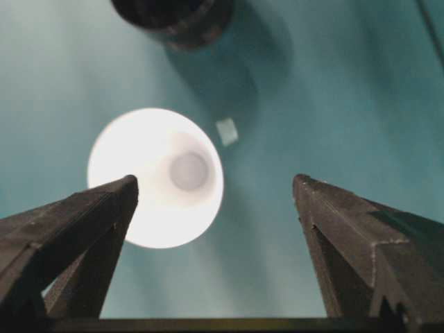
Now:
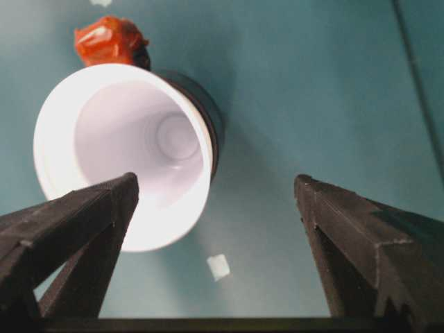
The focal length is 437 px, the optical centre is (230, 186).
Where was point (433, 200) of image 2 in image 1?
[432, 52]
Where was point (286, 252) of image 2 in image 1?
[289, 110]
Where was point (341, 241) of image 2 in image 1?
on the gripper
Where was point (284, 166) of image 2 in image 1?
[285, 24]
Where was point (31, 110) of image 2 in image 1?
out of view
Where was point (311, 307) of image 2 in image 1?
[315, 170]
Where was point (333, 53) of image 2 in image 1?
out of view
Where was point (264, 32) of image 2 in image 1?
out of view
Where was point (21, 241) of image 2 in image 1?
on the gripper
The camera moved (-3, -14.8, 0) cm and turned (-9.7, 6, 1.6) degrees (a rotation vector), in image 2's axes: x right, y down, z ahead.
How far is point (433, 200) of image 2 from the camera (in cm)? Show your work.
Match in image 1: (432, 52)
Lens distortion: small
Corrected for the turn = (432, 52) rotated by (9.7, -6, -1.6) degrees = (386, -32)
Shift in y = -32 - 200 = -232 px
Pixels from centre = -32 - 186 = -218 px
Depth = (focal length × move down - pixels from centre × move ahead) / shift = (437 × (-14.8) - (-218) × 0) / (-232) = (-6467.6 - 0) / (-232) = -6467.6 / (-232) = 27.9 cm
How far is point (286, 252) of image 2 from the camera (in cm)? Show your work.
Match in image 1: (289, 110)
Lens distortion: small
Corrected for the turn = (289, 110) rotated by (9.7, -6, -1.6) degrees = (241, 31)
Shift in y = 31 - 252 = -221 px
Pixels from centre = 31 - 186 = -155 px
Depth = (focal length × move down - pixels from centre × move ahead) / shift = (437 × (-14.8) - (-155) × 0) / (-221) = (-6467.6 - 0) / (-221) = -6467.6 / (-221) = 29.3 cm
